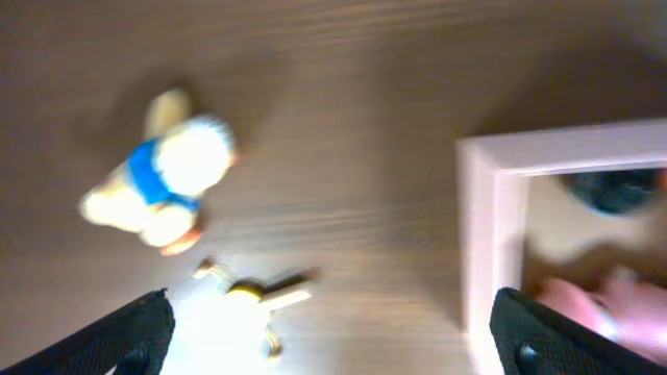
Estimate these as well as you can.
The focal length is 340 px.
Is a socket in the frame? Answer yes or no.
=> no
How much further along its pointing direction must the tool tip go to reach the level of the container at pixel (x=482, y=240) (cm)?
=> 16.4
